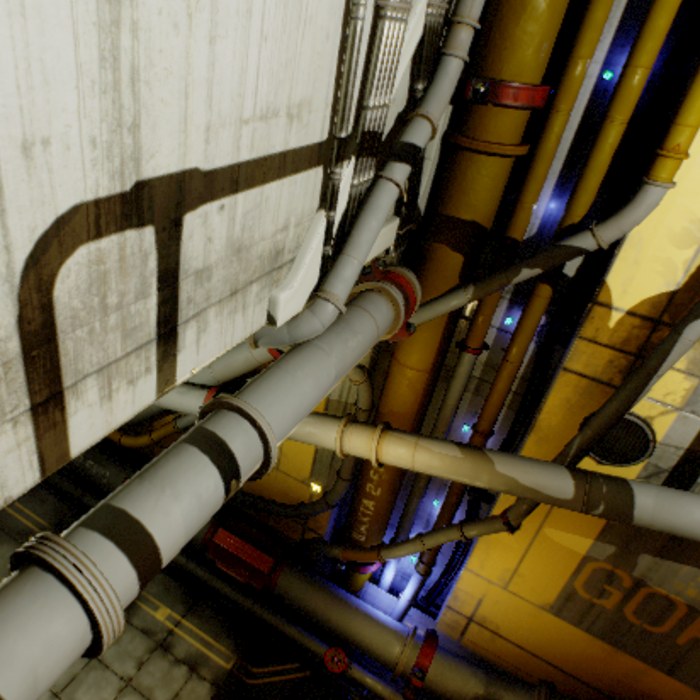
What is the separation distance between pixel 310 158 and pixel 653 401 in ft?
17.5

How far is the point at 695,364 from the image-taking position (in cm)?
668

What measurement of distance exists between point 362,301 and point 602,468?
14.4ft

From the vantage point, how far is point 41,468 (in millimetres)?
2499

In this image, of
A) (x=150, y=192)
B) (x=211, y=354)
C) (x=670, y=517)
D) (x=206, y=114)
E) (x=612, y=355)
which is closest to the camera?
(x=150, y=192)

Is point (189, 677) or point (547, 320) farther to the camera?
point (189, 677)

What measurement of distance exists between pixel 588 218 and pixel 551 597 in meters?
5.71

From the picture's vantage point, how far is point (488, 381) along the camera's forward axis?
8280mm

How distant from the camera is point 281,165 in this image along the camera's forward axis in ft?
11.8

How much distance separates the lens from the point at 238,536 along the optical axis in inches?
401

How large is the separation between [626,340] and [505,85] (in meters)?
3.22

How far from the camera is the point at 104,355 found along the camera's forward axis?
263cm

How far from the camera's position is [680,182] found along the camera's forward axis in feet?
19.8

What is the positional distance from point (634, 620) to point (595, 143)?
6.63 metres

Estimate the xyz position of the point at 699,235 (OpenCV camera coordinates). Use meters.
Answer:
(3.52, -1.18, 6.16)

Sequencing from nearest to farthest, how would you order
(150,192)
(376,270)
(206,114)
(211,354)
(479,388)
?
(150,192) → (206,114) → (211,354) → (376,270) → (479,388)

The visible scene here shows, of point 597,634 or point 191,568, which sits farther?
point 191,568

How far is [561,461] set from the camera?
290 inches

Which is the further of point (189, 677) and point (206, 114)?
point (189, 677)

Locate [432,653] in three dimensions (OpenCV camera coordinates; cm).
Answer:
(127, 493, 907)

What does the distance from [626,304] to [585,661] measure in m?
5.93

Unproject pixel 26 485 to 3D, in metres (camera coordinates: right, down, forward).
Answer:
(-1.57, 0.66, 2.44)

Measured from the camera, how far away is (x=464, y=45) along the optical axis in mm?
5111
